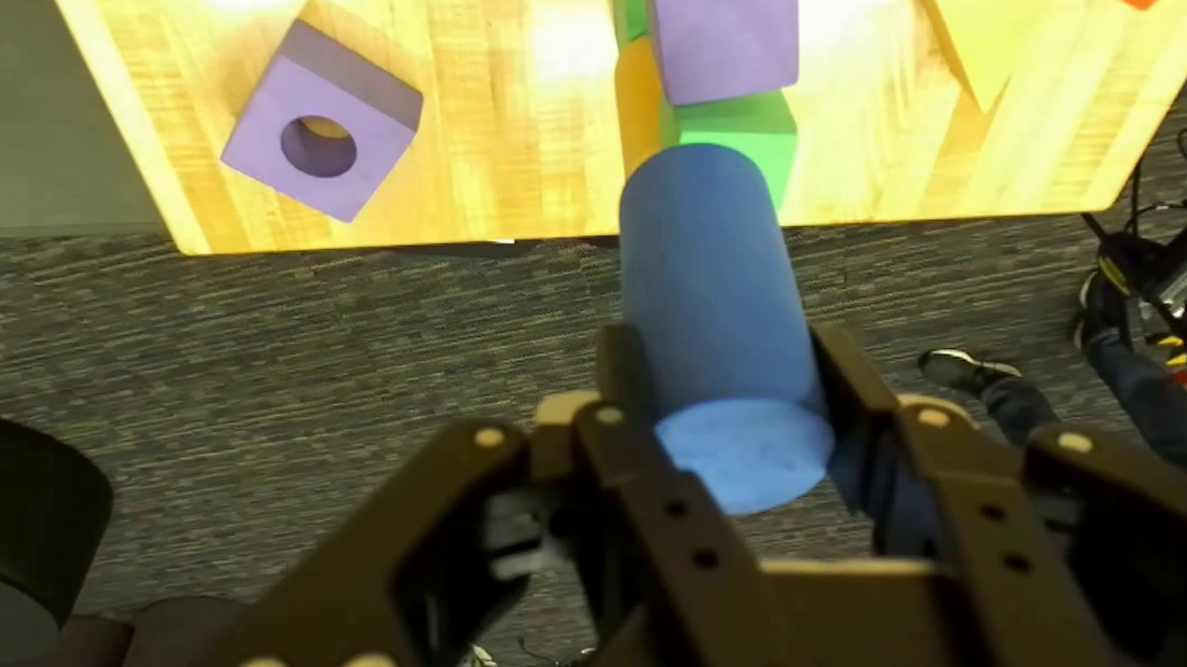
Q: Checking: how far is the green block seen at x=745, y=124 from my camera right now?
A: Roughly 23.5 centimeters
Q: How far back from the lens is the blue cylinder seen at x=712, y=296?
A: Roughly 16.1 centimeters
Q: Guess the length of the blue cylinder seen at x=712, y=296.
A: Roughly 8.7 centimeters
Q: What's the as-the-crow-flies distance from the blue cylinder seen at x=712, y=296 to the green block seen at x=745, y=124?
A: Roughly 9.2 centimeters
